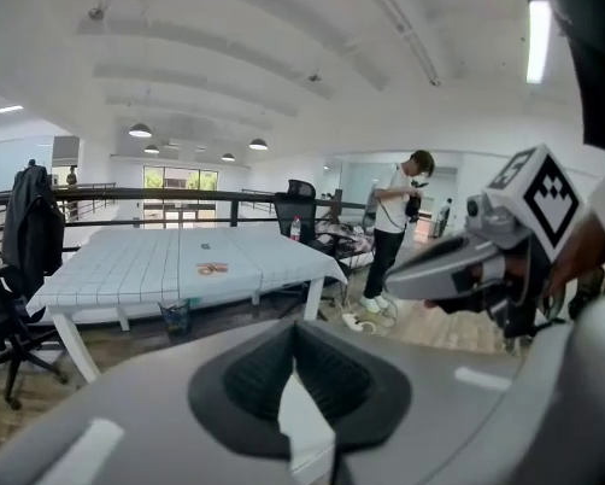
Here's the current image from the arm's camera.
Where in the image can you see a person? <394, 223>
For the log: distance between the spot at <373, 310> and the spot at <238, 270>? My estimate is 1.55 metres.
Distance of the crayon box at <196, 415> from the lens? This image doesn't seem to have a crayon box in it.
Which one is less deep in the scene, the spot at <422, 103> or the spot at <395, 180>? The nearer one is the spot at <395, 180>.
